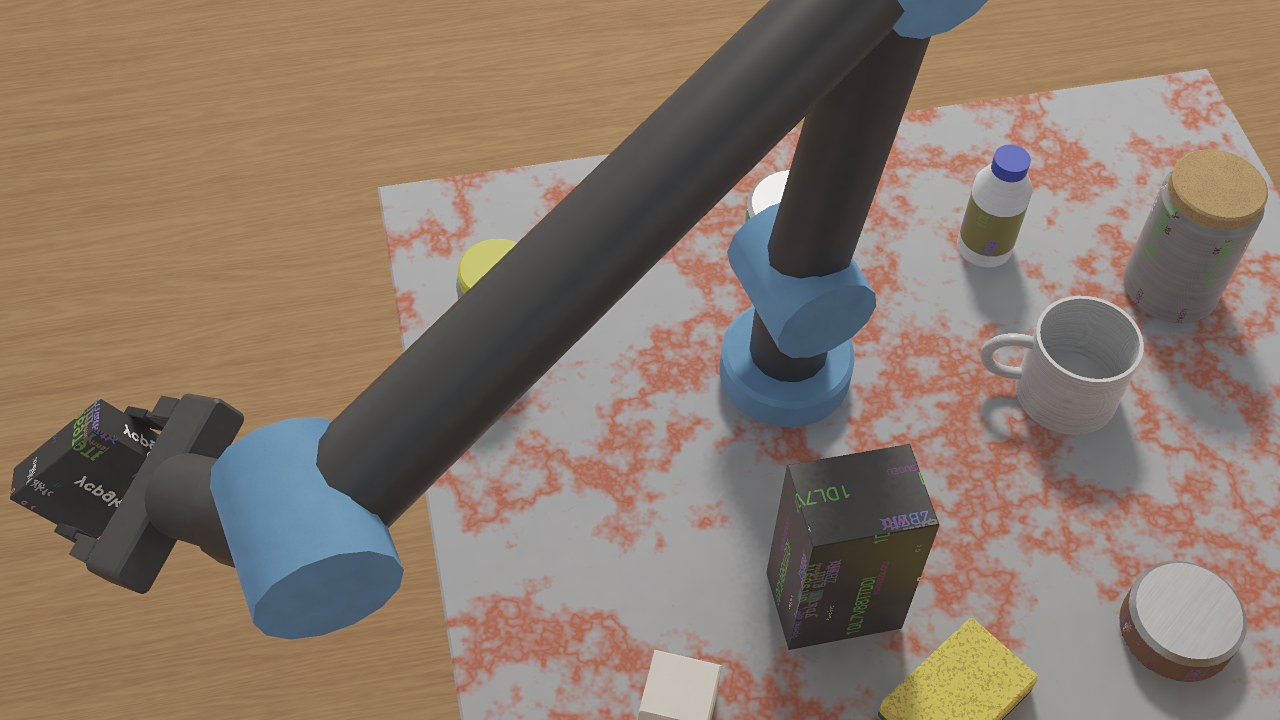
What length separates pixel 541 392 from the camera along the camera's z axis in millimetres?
1294

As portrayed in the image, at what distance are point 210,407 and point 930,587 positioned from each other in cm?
55.3

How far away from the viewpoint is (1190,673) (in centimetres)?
114.5

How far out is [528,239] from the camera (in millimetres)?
884

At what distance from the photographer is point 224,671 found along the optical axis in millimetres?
1991

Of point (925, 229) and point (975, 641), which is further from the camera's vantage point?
point (925, 229)

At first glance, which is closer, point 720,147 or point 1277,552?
point 720,147

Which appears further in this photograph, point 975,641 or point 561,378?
point 561,378

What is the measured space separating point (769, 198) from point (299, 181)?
1.266 metres

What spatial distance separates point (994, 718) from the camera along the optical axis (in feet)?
3.661

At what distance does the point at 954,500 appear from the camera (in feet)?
4.084

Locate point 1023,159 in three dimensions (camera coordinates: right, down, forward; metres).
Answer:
(0.314, -0.164, 1.300)

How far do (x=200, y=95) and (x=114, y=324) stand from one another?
18.14 inches

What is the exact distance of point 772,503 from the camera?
1239mm

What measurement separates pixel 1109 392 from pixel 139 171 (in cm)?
170.4

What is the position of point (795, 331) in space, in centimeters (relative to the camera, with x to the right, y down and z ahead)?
(11.5, -2.1, 117.3)

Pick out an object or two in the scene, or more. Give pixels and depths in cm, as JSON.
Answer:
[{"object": "sponge", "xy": [962, 681], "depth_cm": 113.1}, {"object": "box", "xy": [849, 545], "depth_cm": 104.7}]

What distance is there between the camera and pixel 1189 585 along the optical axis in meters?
1.168
